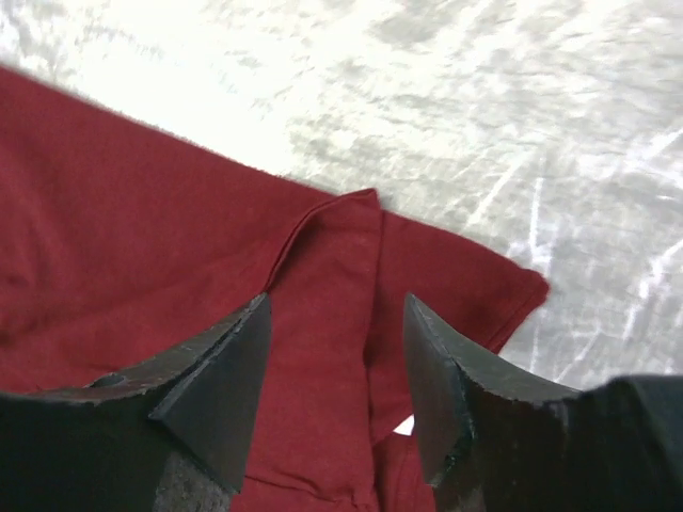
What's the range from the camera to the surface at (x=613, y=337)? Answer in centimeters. 22.5cm
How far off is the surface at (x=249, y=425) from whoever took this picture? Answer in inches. 4.7in
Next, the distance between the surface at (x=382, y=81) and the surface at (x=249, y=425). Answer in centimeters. 17.4cm
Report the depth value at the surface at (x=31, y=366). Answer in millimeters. 234mm
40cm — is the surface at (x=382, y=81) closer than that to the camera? yes
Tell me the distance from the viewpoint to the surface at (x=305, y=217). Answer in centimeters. 21.8cm
